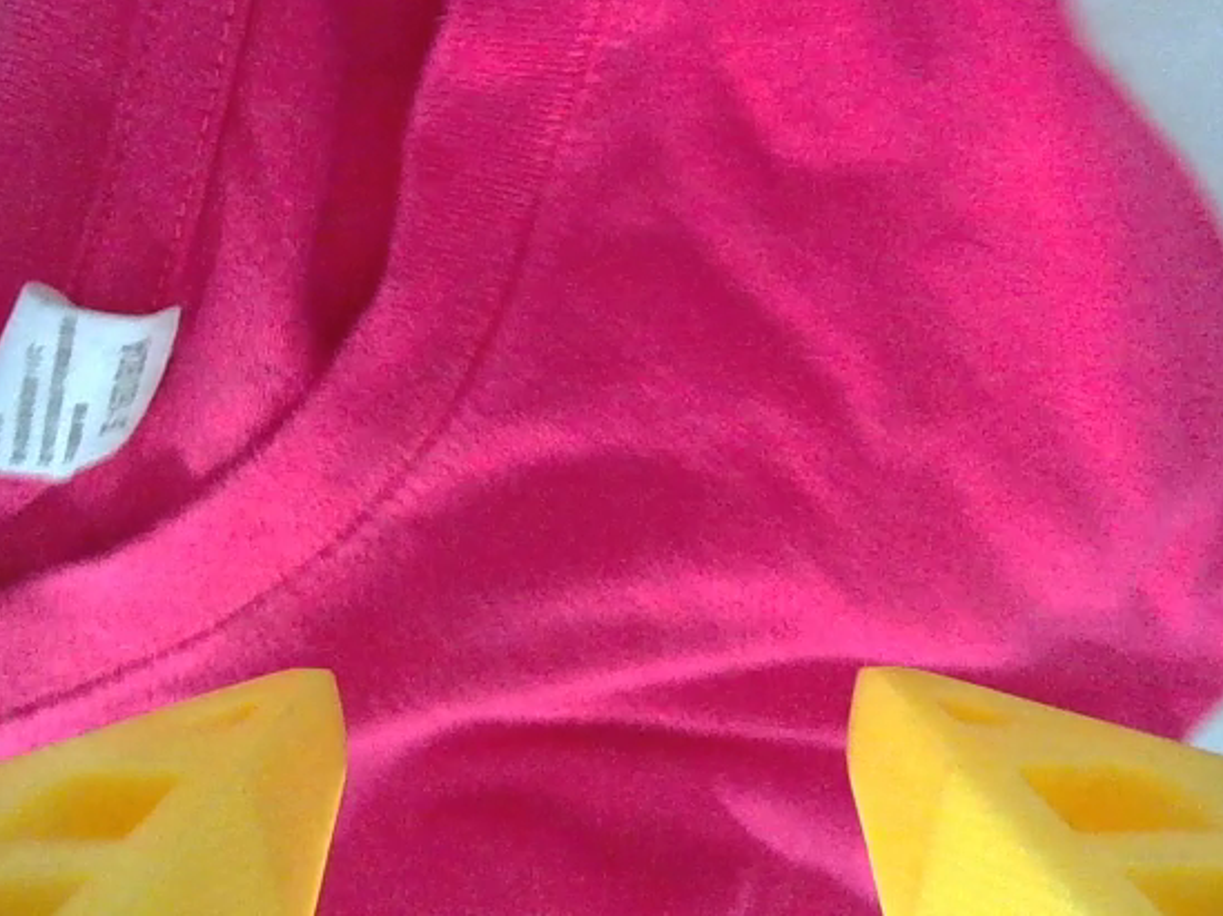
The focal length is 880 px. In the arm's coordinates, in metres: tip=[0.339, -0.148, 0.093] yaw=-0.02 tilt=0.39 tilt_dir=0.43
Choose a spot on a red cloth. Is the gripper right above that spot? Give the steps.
Red cloth: at (707, 319)
Spot straight below the gripper: (473, 506)
Gap right in the image ≈ 0.039 m
Gap up in the image ≈ 0.029 m
Image right, in the arm's axes = (cos(yaw), sin(yaw)) = (cos(-0.02), sin(-0.02)) = (1.000, -0.020)
Image up, in the arm's axes = (-sin(yaw), cos(yaw)) = (0.020, 1.000)
Move = gap right × image right + gap up × image up = 0.039 × (1.000, -0.020) + 0.029 × (0.020, 1.000) = (0.040, 0.028) m
Goal = tip + move = (0.339, -0.148) + (0.040, 0.028) = (0.379, -0.120) m
Length of the move = √(0.040² + 0.028²) = 0.049 m
Lined up (within 0.02 m)? 0.049 ≥ 0.02, so no
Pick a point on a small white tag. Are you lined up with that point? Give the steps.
Small white tag: at (70, 382)
Spot straight below the gripper: (473, 506)
Gap right in the image ≈ -0.055 m
Gap up in the image ≈ 0.028 m
Image right, in the arm's axes = (cos(yaw), sin(yaw)) = (cos(-0.02), sin(-0.02)) = (1.000, -0.020)
Image up, in the arm's axes = (-sin(yaw), cos(yaw)) = (0.020, 1.000)
Move = gap right × image right + gap up × image up = -0.055 × (1.000, -0.020) + 0.028 × (0.020, 1.000) = (-0.054, 0.029) m
Goal = tip + move = (0.339, -0.148) + (-0.054, 0.029) = (0.285, -0.119) m
Length of the move = √((-0.054)² + 0.029²) = 0.061 m
Lined up (within 0.02 m)? 0.061 ≥ 0.02, so no
